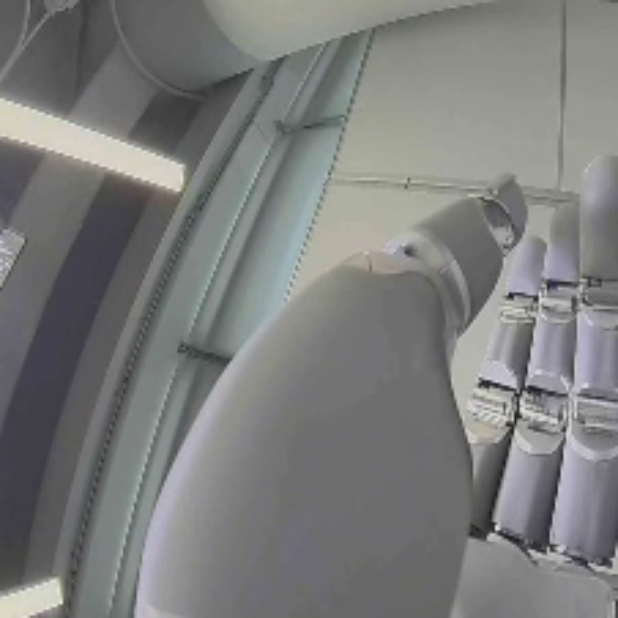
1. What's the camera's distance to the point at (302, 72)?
Maybe 216.2 cm.
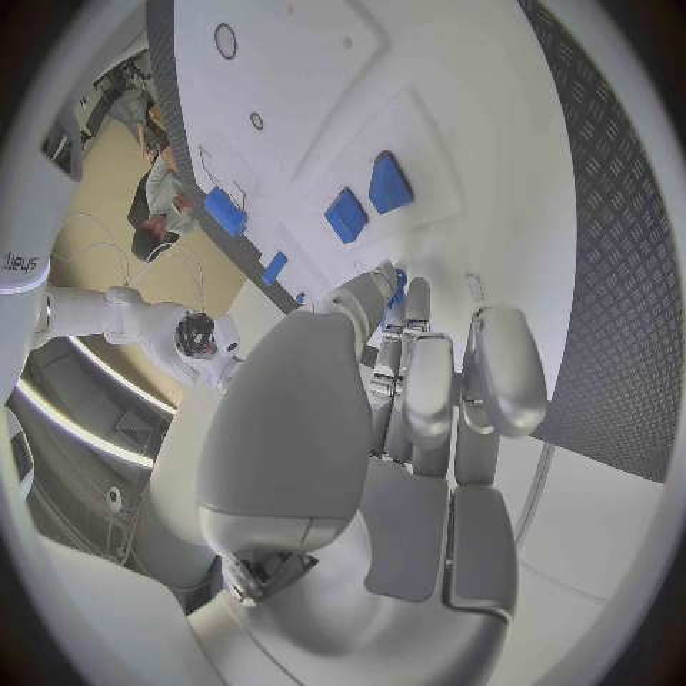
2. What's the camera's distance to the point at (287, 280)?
Maybe 30.2 cm.
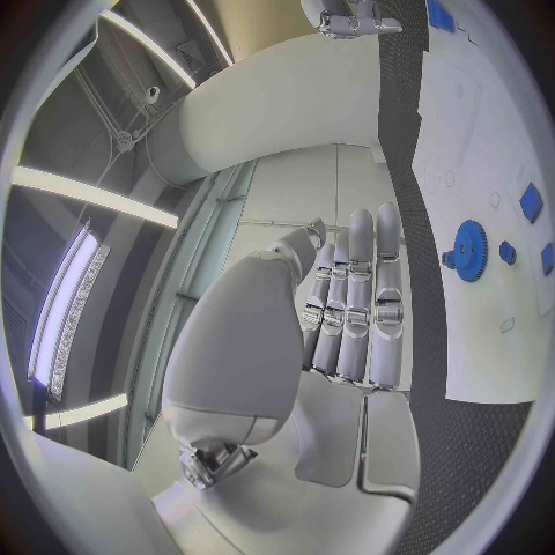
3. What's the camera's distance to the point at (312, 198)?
Maybe 116.9 cm.
